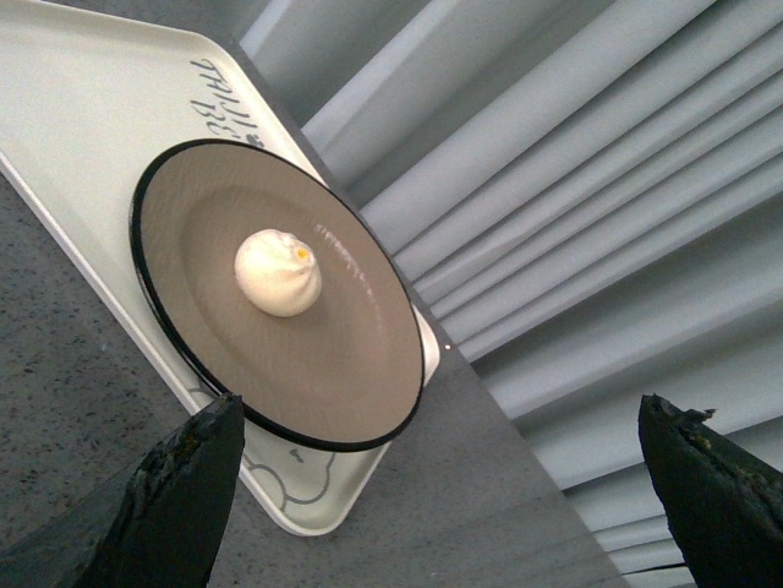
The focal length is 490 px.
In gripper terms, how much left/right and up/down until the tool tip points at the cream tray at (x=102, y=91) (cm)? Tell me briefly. Shift it 21.4cm left and 2.7cm up.
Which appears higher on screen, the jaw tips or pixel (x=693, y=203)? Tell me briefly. Pixel (x=693, y=203) is higher in the image.
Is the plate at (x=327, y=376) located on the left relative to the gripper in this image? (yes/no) yes
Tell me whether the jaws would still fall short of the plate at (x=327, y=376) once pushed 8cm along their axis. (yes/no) yes
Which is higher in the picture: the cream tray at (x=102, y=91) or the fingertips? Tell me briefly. In the picture, the cream tray at (x=102, y=91) appears higher than the fingertips.
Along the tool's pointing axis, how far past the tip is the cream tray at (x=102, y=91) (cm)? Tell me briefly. Around 29.3cm to go.
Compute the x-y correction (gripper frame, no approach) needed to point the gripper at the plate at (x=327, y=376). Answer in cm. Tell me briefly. The gripper should go 5.0cm left and 12.8cm down.
